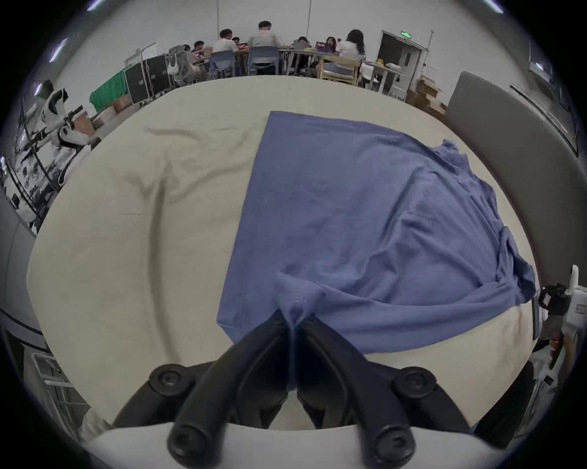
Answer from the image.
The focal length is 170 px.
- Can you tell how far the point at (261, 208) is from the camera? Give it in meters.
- 0.205 m
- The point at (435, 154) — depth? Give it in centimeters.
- 31.2 cm
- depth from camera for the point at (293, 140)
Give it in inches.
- 11.1 in
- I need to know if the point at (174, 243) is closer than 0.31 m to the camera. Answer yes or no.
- yes
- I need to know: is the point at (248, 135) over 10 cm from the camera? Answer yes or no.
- yes
